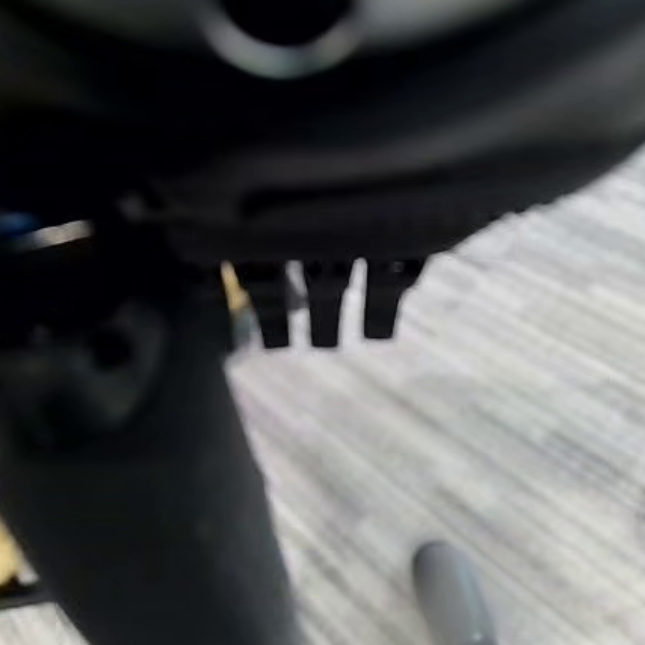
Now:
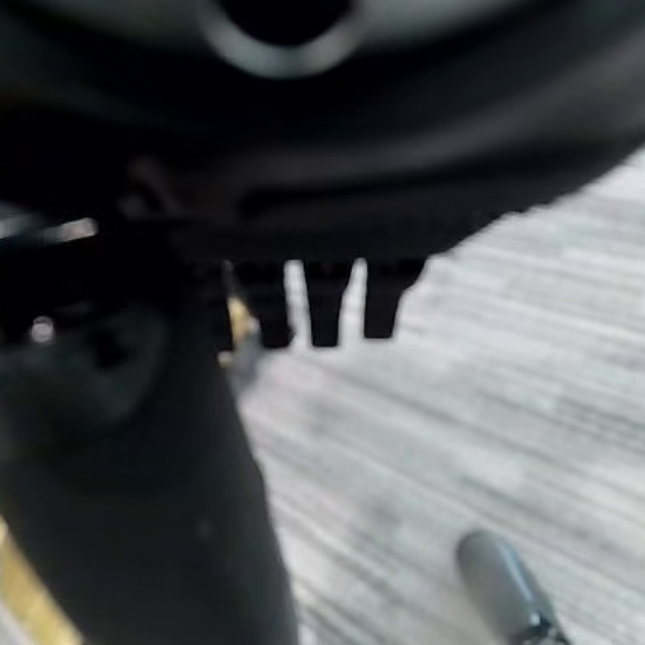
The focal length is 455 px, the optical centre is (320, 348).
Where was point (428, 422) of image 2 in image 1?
[414, 423]
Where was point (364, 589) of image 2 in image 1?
[315, 574]
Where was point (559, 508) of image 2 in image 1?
[524, 535]
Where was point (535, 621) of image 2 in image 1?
[477, 638]
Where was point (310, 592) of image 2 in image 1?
hidden
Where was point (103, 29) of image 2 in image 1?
on the gripper
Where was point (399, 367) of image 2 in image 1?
[398, 366]
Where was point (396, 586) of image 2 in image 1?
[346, 576]
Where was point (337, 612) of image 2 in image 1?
hidden
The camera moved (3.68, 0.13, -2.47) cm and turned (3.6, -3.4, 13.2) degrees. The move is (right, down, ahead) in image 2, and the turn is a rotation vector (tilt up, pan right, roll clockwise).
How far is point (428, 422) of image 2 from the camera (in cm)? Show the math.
In image 1: (414, 423)
Lens distortion: small
Corrected for the turn = (414, 423) rotated by (-3.6, 3.4, -13.2) degrees = (462, 426)
Shift in x = 462 − 428 = 34 px
Pixels from centre = 462 − 320 = 142 px
Depth = (focal length × move right − pixels from centre × move ahead) / shift = (455 × 3.68 − 142 × (-2.47)) / 34 = (1674.4 − (-350.74)) / 34 = 2025.14 / 34 = 59.6 cm
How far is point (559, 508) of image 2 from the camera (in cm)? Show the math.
In image 1: (524, 535)
Lens distortion: small
Corrected for the turn = (524, 535) rotated by (-3.6, 3.4, -13.2) degrees = (606, 517)
Shift in x = 606 − 559 = 47 px
Pixels from centre = 606 − 320 = 286 px
Depth = (focal length × move right − pixels from centre × move ahead) / shift = (455 × 3.68 − 286 × (-2.47)) / 47 = (1674.4 − (-706.42)) / 47 = 2380.82 / 47 = 50.7 cm
